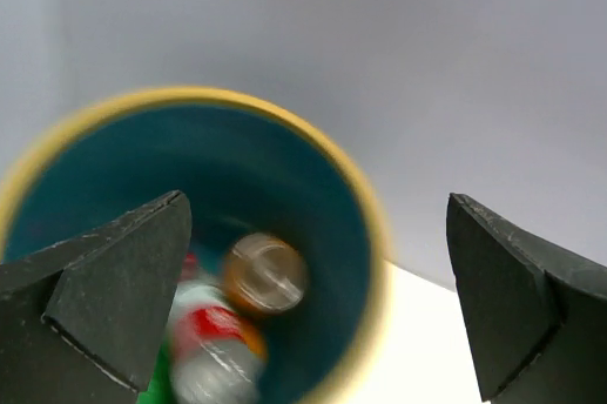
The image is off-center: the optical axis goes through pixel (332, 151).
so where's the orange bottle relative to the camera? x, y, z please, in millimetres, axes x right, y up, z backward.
-60, -109, -412

